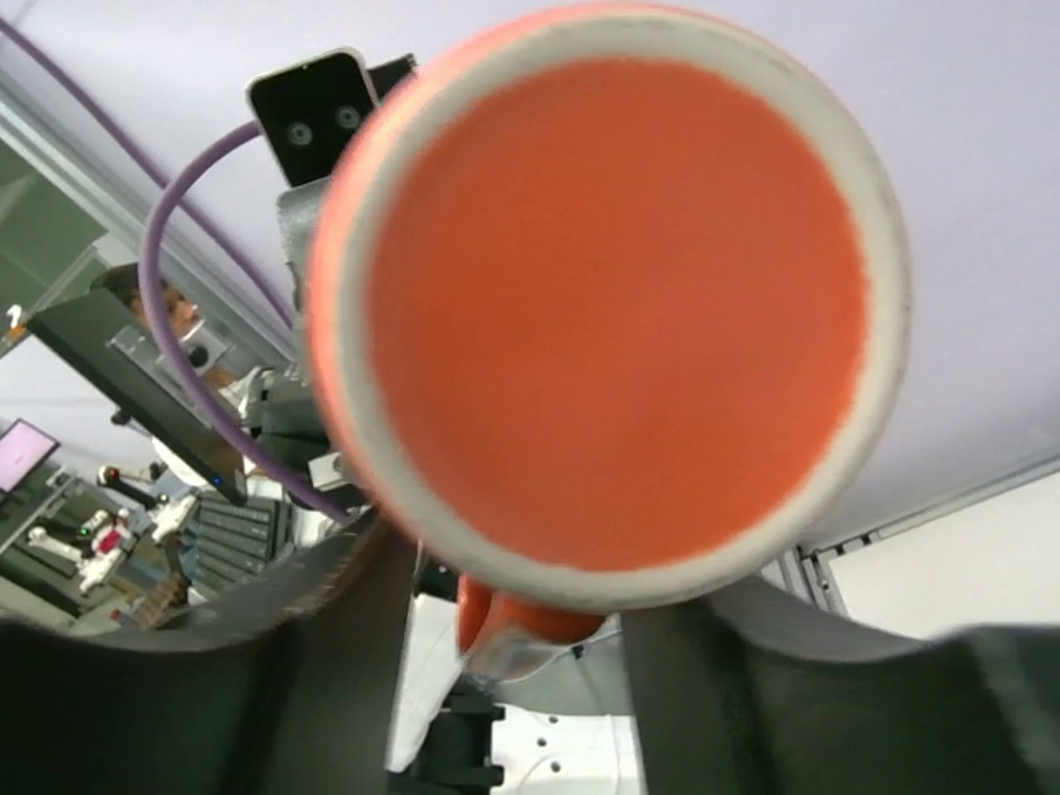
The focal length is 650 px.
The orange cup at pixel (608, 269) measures 6 cm across.
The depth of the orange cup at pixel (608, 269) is 6 cm.
